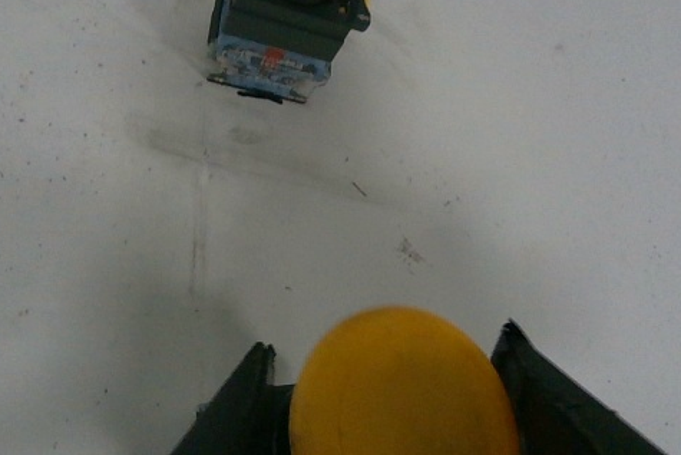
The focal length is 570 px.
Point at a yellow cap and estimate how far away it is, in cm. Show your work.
Location: (405, 435)
Endpoints: (290, 432), (515, 432)
Span in the image = 515 - 290 = 225 px
Actual span ≈ 3.2 cm
Depth = focal length · actual span / span in the image = 570 · 3.2 / 225 = 8.1 cm
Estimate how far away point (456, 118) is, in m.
0.20
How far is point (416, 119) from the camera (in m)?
0.20
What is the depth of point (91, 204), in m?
0.15
